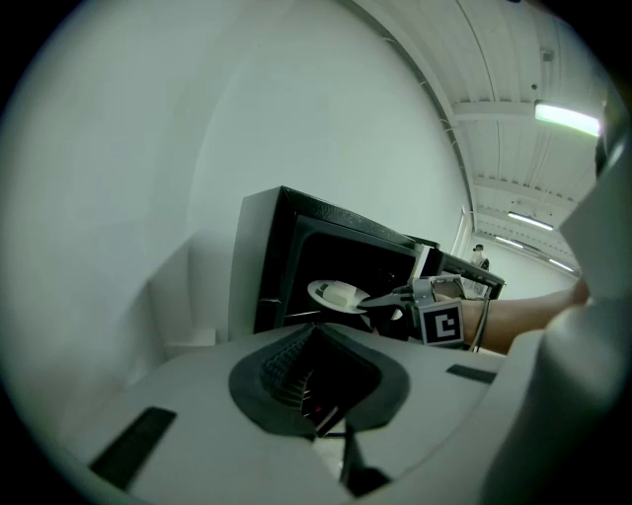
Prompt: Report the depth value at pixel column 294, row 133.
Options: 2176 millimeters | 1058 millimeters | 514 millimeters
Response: 514 millimeters

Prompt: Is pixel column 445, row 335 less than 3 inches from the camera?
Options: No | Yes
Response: No

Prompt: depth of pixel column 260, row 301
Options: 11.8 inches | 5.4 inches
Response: 5.4 inches

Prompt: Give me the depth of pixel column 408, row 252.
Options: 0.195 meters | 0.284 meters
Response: 0.284 meters

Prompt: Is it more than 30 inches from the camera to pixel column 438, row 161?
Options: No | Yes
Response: Yes

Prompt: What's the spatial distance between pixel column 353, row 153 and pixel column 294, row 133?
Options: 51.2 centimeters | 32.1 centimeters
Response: 32.1 centimeters

